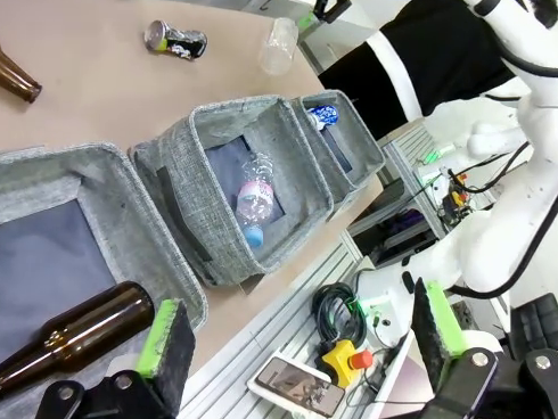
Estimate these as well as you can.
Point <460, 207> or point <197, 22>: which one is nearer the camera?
point <197, 22>

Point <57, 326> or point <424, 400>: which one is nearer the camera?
point <57, 326>

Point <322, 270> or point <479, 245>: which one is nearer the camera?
point <479, 245>

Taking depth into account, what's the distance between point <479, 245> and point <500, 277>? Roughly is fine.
roughly 8 centimeters

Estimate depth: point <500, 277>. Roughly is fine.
roughly 74 centimeters

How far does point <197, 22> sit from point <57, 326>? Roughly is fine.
roughly 69 centimeters

